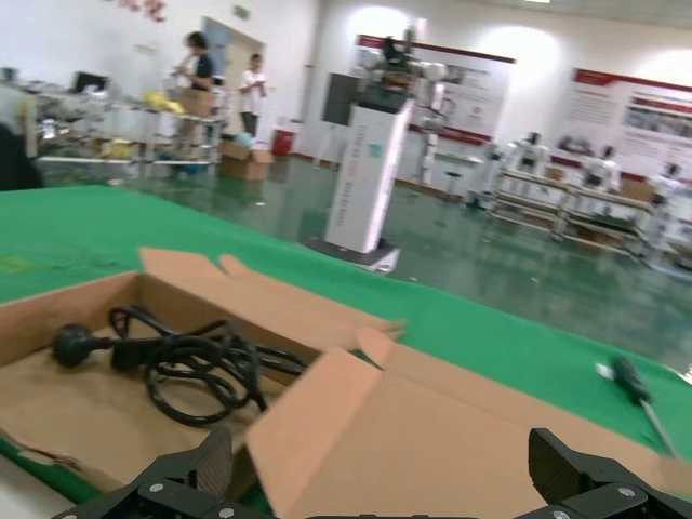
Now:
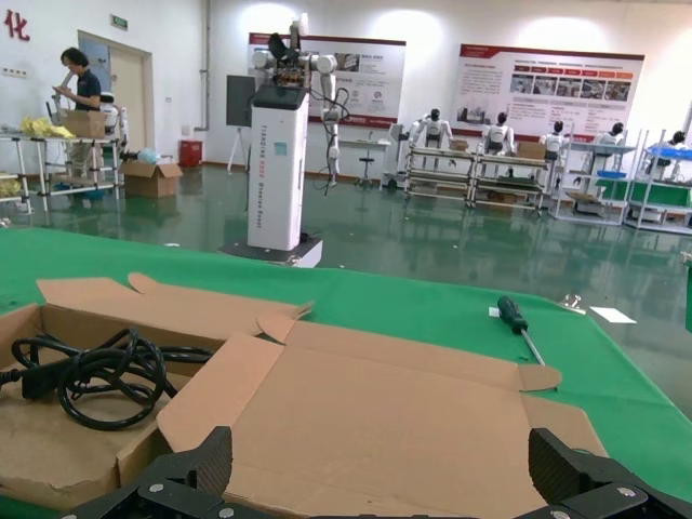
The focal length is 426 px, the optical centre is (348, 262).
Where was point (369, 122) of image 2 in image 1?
[462, 137]
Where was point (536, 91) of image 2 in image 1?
[653, 128]
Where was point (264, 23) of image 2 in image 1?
[373, 27]
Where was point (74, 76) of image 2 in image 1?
[194, 57]
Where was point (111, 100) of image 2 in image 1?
[222, 83]
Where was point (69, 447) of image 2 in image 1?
[147, 435]
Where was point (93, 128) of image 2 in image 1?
[201, 107]
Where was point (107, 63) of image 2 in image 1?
[224, 49]
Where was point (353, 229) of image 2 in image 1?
[428, 243]
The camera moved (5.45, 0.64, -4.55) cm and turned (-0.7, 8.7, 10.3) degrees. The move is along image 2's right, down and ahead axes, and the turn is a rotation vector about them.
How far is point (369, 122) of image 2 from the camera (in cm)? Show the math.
Same point in image 1: (462, 137)
Lens distortion: small
Corrected for the turn = (462, 137) rotated by (0.7, -8.7, -10.3) degrees = (372, 122)
Parallax in x = 372 - 369 = 3 px, too small to triangulate
Depth by eye ≈ 644.5 cm
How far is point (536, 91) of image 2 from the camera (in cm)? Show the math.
Same point in image 1: (653, 128)
Lens distortion: small
Corrected for the turn = (653, 128) rotated by (0.7, -8.7, -10.3) degrees = (540, 91)
Parallax in x = 540 - 536 = 4 px, too small to triangulate
Depth by eye ≈ 591.2 cm
